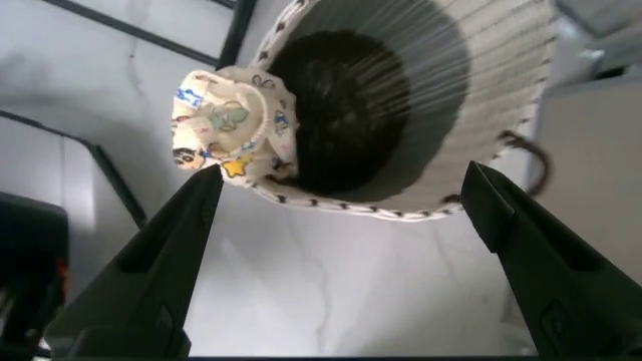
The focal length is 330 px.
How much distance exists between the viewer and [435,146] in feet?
1.87

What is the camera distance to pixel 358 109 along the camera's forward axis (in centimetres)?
82.6

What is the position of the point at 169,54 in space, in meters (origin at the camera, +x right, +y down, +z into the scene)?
(-0.319, -0.270, 0.688)

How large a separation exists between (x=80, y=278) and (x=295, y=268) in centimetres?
43.5

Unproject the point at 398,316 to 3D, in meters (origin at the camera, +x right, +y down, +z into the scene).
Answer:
(0.214, 0.362, 0.866)

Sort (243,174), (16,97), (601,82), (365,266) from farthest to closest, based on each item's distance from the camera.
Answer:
1. (601,82)
2. (365,266)
3. (16,97)
4. (243,174)

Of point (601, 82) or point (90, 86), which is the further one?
point (601, 82)

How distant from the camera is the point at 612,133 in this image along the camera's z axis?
89.1cm

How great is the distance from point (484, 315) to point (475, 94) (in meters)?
0.73

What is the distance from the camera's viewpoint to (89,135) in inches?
25.07

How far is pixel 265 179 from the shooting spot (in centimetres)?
34.9

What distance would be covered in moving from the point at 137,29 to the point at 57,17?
13.7cm

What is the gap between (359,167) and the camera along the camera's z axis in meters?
0.75

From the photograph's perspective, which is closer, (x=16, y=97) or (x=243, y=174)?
(x=243, y=174)

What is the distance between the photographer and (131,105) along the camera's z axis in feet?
2.18

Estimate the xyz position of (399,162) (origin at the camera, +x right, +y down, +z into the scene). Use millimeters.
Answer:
(159, -36, 639)

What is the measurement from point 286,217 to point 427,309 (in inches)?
19.13

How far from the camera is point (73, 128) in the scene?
0.63 m

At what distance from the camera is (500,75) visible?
20.80 inches

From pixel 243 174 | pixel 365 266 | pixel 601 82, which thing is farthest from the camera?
pixel 601 82

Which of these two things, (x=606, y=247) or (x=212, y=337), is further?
(x=606, y=247)

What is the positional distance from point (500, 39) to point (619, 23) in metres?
0.96

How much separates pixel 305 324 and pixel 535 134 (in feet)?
3.15
